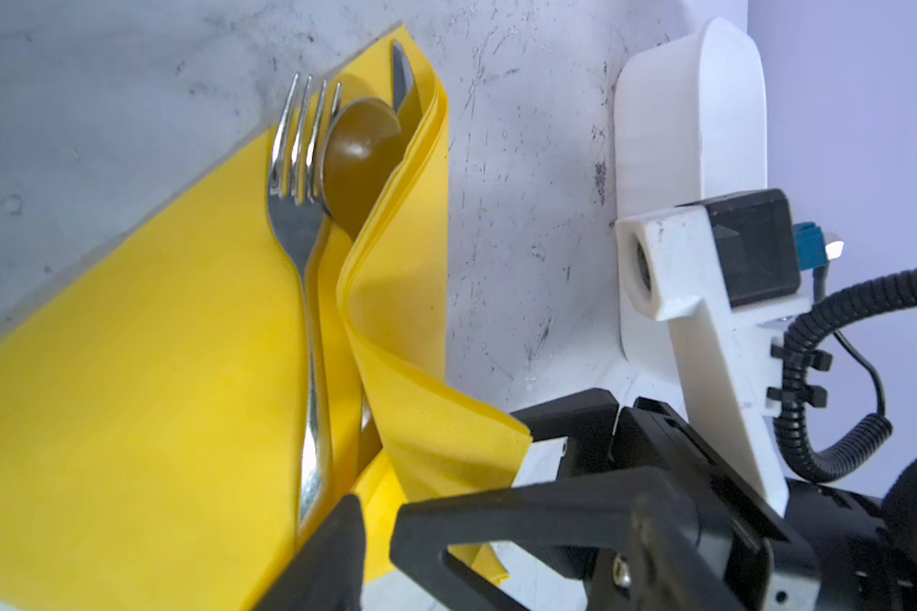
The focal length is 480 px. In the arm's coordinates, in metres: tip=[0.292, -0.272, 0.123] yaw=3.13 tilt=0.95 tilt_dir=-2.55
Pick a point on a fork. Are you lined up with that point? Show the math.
Fork: pixel (298, 144)
Where the gripper would land, going straight down: (263, 417)
Error right in the picture ≈ 0.008 m
Error up in the picture ≈ 0.086 m
Picture right, in the arm's axes = (cos(yaw), sin(yaw)) = (cos(3.13), sin(3.13)) = (-1.000, 0.012)
Picture up, in the arm's axes = (-sin(yaw), cos(yaw)) = (-0.012, -1.000)
Move = error right × picture right + error up × picture up = 0.008 × (-1.000, 0.012) + 0.086 × (-0.012, -1.000) = (-0.009, -0.086) m
New position = tip + move = (0.292, -0.272) + (-0.009, -0.086) = (0.283, -0.358) m
Distance to move = √((-0.009)² + (-0.086)²) = 0.086 m
Lined up (within 0.02 m)? 0.086 ≥ 0.02, so no
